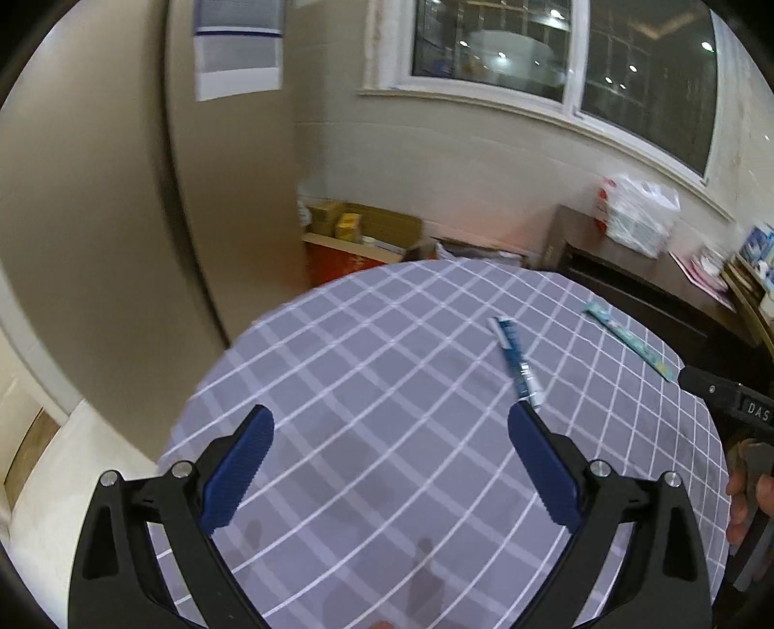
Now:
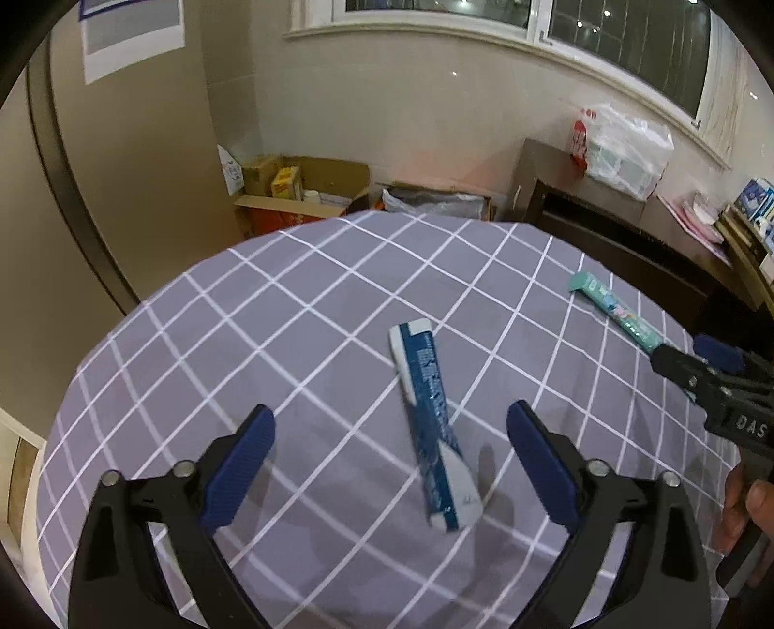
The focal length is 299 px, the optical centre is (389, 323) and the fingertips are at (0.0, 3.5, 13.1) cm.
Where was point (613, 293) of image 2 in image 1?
[610, 314]
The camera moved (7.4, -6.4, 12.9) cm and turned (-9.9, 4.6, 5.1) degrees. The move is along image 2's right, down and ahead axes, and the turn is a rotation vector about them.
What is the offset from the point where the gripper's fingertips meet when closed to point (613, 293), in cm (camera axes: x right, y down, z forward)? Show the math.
Same point in image 1: (610, 314)
Lens distortion: significant, but it mostly cancels in the depth
Corrected for the turn = (610, 314) rotated by (9.9, -4.6, -5.1) degrees = (576, 245)
Disparity in y = 245 - 293 = -48 px
Pixels from centre = 245 - 323 = -78 px
Depth = (focal length * move down - pixels from centre * move ahead) / disparity = (299 * (-6.4) - (-78) * 12.9) / (-48) = (-1913.6 - (-1006.2)) / (-48) = -907.4 / (-48) = 18.9 cm
Right of the camera ~ 17.9 cm
Down from the camera ~ -2.3 cm
From the fingertips = (right, down, depth) - fingertips = (17.9, -2.3, 18.9) - (0.0, 3.5, 13.1) = (17.9, -5.8, 5.8) cm
Is that point where the fingertips would close? no
